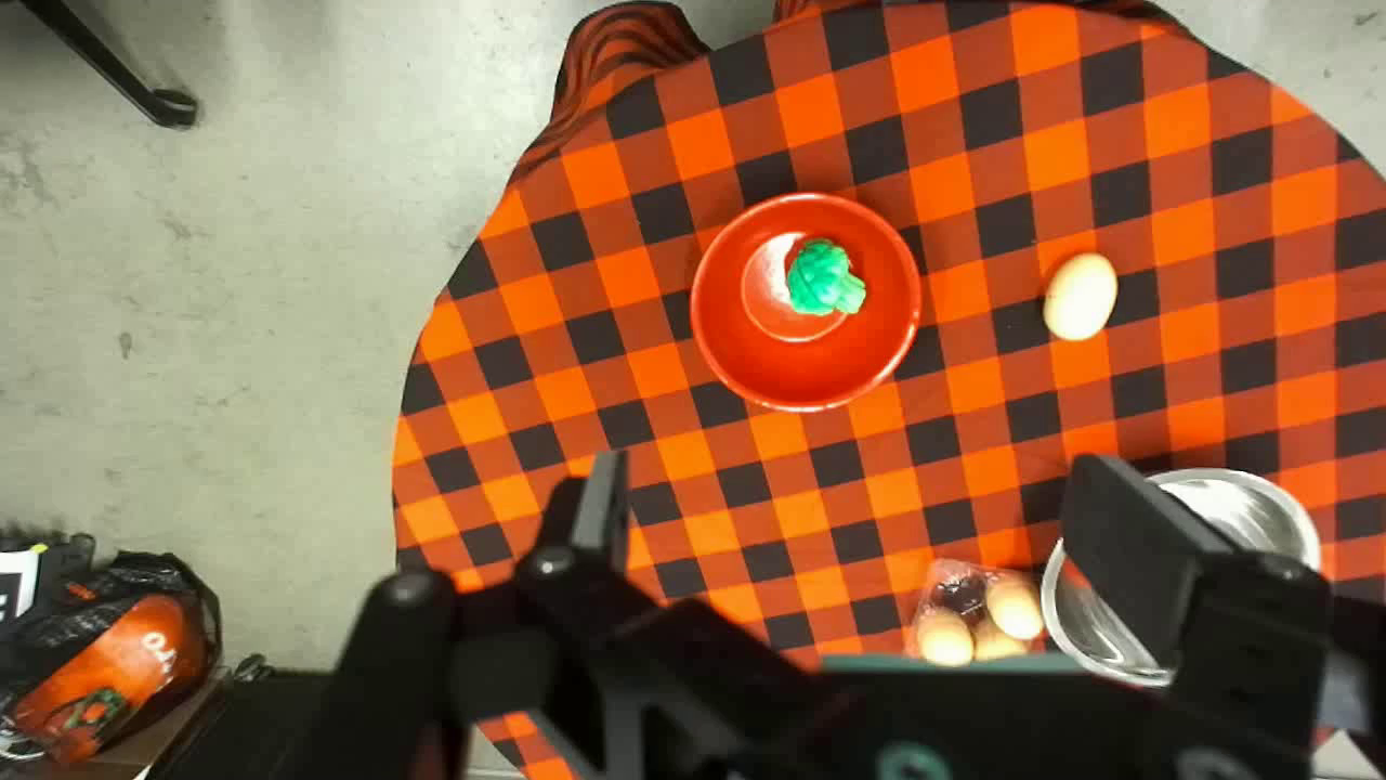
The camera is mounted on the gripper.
For my lab report, what is the width of the egg at pixel (1080, 299) (meters)?

approximately 0.048 m

